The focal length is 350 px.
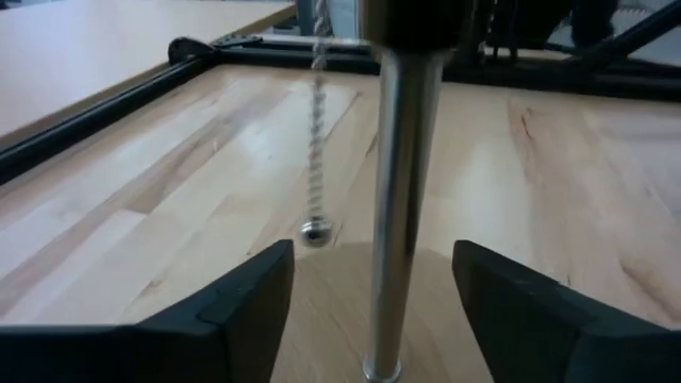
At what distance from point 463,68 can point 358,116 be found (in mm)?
176

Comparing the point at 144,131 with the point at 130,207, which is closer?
the point at 130,207

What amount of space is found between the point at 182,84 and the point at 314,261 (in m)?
0.39

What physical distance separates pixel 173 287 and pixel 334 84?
1.136 ft

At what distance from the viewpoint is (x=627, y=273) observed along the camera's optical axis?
0.21 m

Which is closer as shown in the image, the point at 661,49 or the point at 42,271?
the point at 42,271

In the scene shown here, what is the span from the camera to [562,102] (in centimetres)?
40.8

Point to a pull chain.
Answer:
(315, 127)

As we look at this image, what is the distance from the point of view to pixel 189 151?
13.33 inches

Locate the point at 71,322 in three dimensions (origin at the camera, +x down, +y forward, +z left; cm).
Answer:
(7.2, 19.1, 15.3)

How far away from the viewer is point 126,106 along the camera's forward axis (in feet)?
1.34

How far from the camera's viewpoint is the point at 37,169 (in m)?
0.32

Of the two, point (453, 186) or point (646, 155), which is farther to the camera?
point (646, 155)

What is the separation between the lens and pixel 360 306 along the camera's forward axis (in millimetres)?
196

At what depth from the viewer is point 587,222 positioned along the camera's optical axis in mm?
245

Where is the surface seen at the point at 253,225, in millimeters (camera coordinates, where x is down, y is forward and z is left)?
(22, 253, 66)

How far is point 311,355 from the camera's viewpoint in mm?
174

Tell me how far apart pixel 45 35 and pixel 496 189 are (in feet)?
2.94
